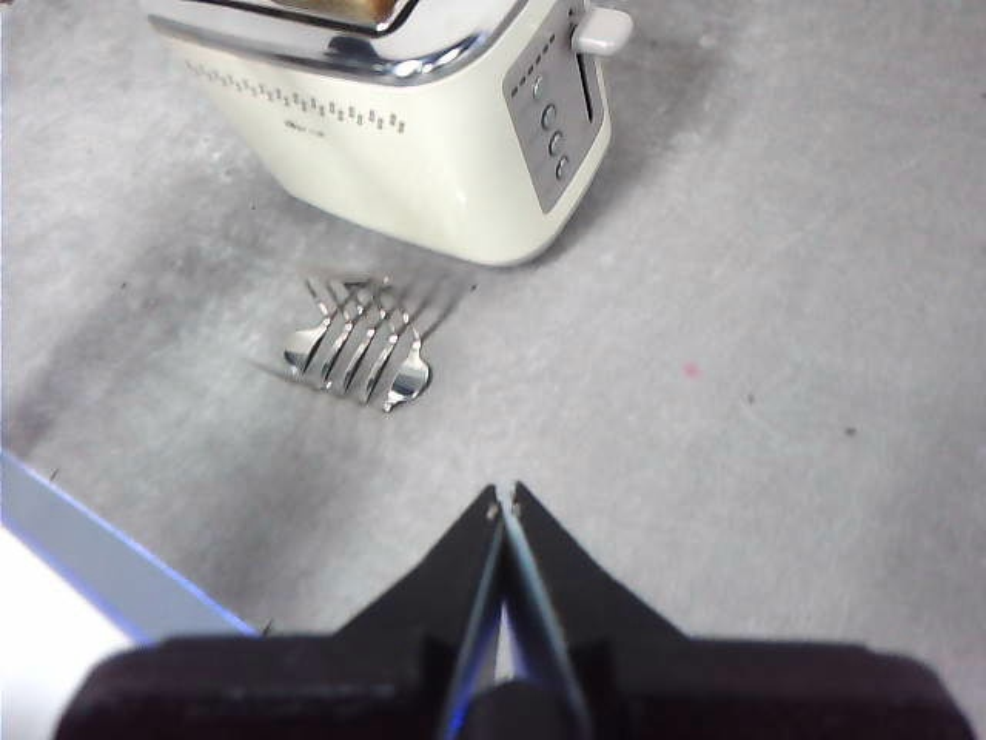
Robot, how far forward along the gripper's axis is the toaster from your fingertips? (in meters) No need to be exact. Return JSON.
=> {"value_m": 0.26}
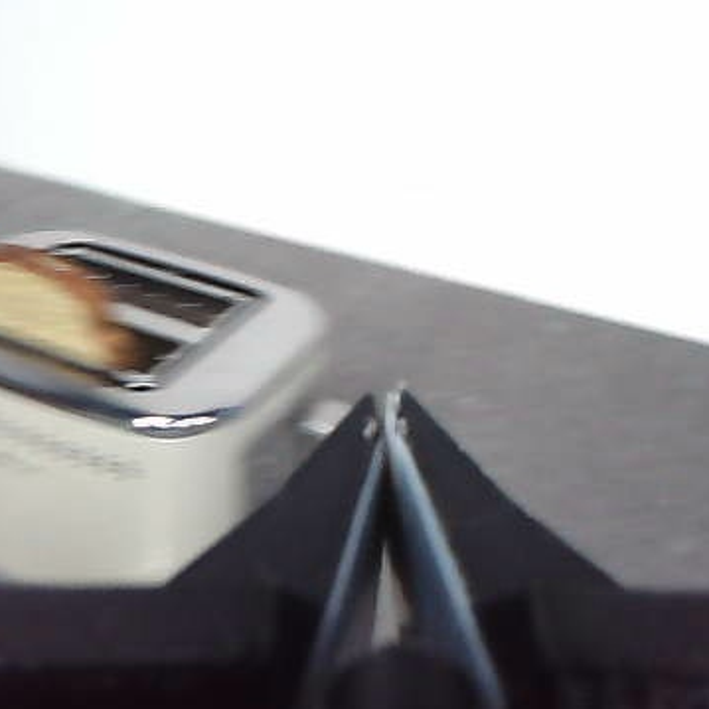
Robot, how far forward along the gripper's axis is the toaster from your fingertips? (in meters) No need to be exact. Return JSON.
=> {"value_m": 0.30}
